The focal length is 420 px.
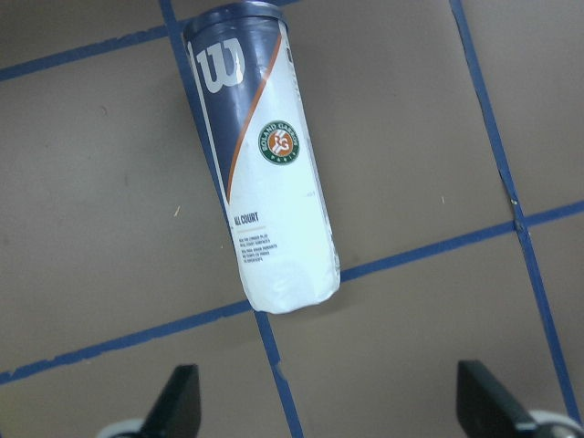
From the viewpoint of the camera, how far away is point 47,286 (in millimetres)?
352

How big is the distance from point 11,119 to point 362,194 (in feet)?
0.98

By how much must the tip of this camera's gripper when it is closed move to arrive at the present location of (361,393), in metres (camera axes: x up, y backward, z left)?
(-0.092, -0.205, -0.047)

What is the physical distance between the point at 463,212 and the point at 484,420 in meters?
0.27

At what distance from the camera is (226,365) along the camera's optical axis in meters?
0.36

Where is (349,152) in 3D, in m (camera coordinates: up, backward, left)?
(0.058, -0.362, -0.048)

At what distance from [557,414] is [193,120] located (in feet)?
1.34

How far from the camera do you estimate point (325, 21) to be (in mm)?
360

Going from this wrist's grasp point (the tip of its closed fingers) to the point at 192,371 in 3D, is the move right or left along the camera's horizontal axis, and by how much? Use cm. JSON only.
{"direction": "left", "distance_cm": 4.5}

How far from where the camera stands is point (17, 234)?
350mm

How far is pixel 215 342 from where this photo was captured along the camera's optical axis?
0.36 meters

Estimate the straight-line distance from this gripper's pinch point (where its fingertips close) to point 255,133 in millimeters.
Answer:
172

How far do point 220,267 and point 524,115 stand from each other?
0.965ft

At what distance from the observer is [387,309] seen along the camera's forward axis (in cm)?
36.5

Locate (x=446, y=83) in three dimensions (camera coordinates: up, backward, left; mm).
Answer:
(118, -365, -132)

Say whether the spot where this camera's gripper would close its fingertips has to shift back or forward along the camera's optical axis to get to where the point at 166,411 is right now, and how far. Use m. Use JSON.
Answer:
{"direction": "back", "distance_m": 0.045}

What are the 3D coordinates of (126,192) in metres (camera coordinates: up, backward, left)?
(0.024, -0.354, 0.139)

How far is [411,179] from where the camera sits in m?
0.36

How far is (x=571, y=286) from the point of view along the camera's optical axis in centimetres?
37.2

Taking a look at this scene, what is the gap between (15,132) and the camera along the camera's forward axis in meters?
0.35

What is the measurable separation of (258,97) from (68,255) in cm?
21.0

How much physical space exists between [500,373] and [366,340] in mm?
123
